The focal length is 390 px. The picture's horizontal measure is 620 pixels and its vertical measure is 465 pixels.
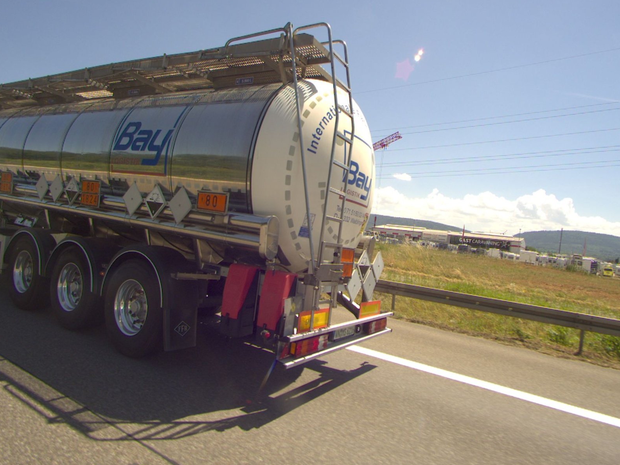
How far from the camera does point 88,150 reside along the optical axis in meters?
5.14

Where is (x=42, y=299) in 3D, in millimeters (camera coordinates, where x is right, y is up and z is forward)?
(-3554, -859, 5232)

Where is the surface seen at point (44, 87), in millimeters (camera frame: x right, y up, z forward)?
(-4524, 2372, 6793)

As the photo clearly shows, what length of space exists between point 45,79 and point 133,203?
379 cm

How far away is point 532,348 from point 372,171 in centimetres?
623

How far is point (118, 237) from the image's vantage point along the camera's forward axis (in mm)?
6087

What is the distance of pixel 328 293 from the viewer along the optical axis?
3474mm

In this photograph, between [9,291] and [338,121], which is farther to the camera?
[9,291]

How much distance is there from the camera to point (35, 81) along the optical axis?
22.5 ft

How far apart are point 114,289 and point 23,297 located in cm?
311

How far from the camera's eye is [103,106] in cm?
650

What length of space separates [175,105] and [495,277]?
1699 centimetres

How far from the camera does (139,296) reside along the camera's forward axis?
13.7 ft

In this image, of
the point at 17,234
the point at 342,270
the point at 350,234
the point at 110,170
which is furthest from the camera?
the point at 17,234

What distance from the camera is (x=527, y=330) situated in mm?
10124

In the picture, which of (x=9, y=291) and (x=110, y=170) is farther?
(x=9, y=291)

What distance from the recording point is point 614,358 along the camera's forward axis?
7.26 meters

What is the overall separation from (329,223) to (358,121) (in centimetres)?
85

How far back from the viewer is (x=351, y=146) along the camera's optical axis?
125 inches

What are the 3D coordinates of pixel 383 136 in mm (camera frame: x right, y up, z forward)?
(602, 747, 3131)

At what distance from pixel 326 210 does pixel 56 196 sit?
4.34 meters

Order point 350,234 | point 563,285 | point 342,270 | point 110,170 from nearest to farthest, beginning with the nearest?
point 350,234
point 342,270
point 110,170
point 563,285

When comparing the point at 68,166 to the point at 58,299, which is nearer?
the point at 58,299
